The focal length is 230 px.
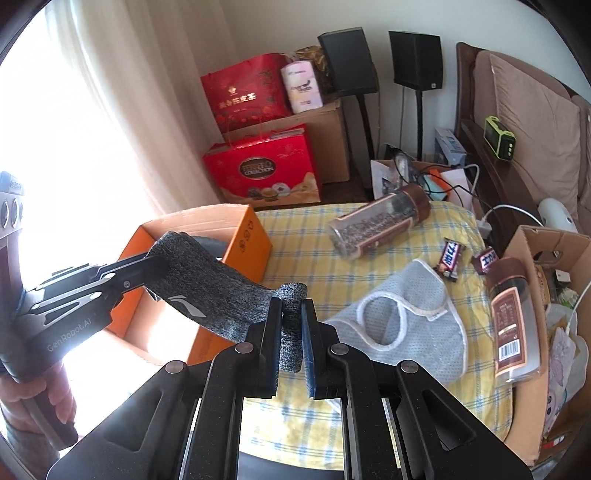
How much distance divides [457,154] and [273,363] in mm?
893

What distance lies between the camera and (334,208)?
0.41 metres

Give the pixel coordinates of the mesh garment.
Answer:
(414, 325)

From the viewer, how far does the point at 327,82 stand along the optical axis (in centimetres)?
63.7

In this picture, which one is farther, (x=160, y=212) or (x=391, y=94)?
(x=391, y=94)

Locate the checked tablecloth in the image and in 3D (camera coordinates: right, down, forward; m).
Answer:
[307, 255], at (0.027, 0.016, 0.359)

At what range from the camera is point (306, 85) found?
0.55 metres

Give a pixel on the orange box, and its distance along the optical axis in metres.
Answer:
[248,236], 0.309 metres

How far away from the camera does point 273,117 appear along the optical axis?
591 mm

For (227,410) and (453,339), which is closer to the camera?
(227,410)

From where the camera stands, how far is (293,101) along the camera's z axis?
0.59 metres

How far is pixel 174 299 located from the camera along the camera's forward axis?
0.529ft

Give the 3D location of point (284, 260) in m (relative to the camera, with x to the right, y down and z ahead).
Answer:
(-0.009, 0.025, 0.363)

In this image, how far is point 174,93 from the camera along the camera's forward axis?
0.45m

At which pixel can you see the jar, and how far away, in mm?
(381, 223), 295 mm

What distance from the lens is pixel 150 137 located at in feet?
1.40

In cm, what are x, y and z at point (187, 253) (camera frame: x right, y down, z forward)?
(-8.6, 0.7, 17.7)

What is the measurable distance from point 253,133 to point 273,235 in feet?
1.29

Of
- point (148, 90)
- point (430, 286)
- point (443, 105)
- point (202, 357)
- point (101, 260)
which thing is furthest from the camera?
point (443, 105)

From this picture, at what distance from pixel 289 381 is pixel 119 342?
33.6 centimetres

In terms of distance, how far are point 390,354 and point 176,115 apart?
63.6cm
